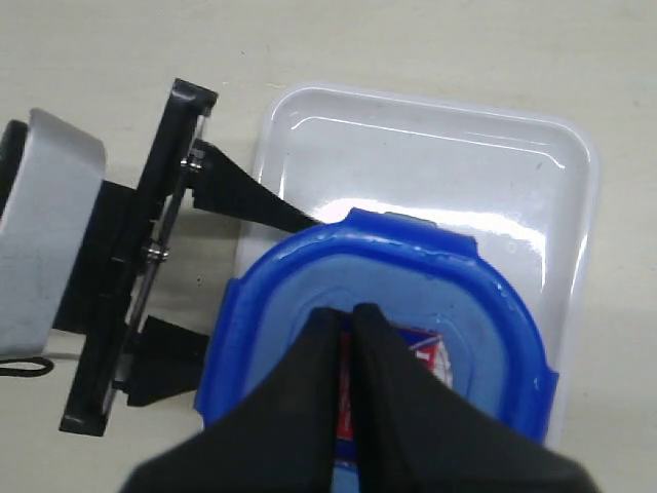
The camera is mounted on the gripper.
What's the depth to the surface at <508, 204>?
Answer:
approximately 11.8 inches
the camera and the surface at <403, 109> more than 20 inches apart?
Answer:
no
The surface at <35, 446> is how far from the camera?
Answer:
approximately 12.3 inches
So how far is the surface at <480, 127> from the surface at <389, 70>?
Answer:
approximately 2.6 inches
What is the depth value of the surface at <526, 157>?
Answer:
approximately 11.9 inches
